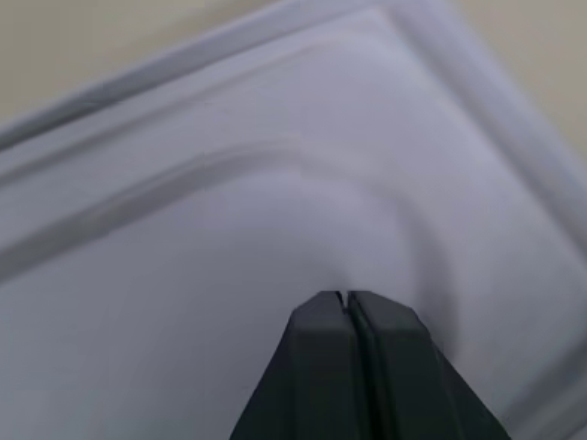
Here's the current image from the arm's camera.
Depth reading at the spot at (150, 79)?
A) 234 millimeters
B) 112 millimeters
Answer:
B)
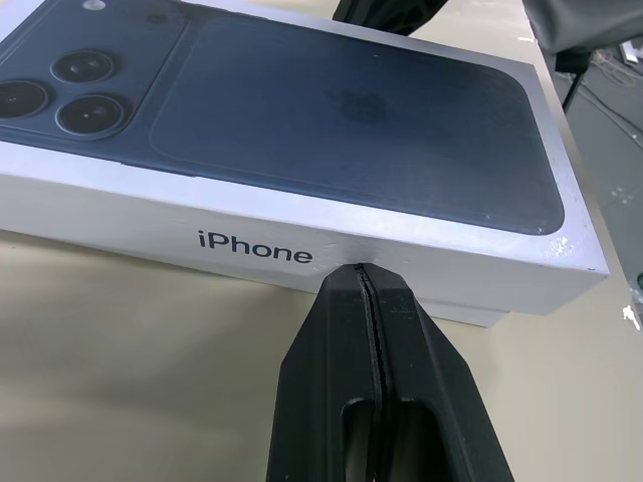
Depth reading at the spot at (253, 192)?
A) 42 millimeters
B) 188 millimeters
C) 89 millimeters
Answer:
C)
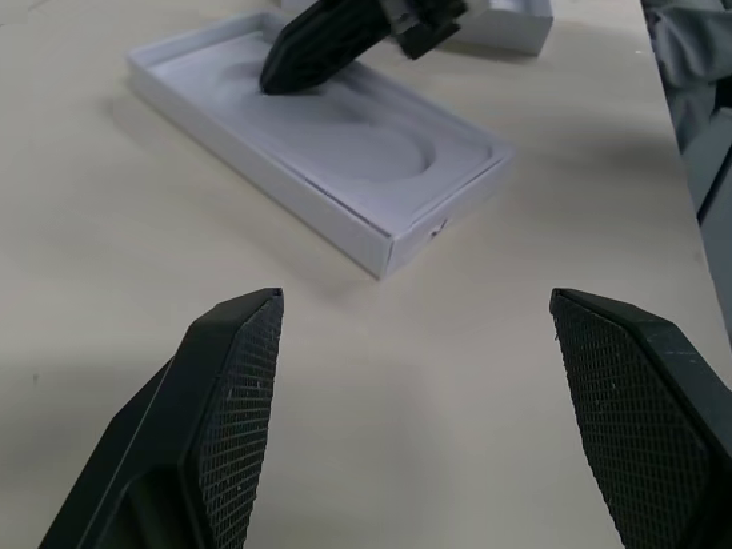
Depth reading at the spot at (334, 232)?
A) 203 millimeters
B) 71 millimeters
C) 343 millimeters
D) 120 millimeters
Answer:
A)
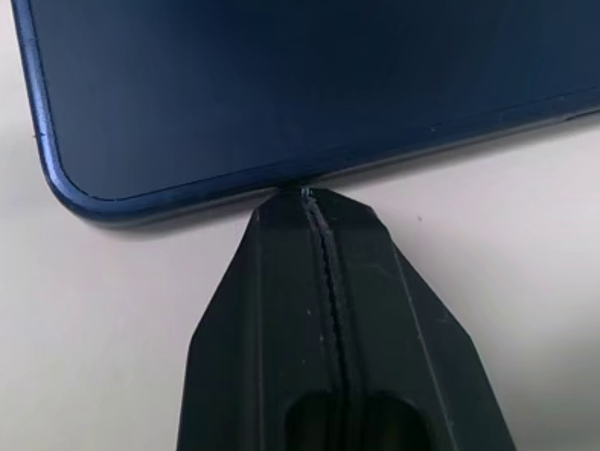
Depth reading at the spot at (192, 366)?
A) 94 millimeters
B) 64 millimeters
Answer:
B)
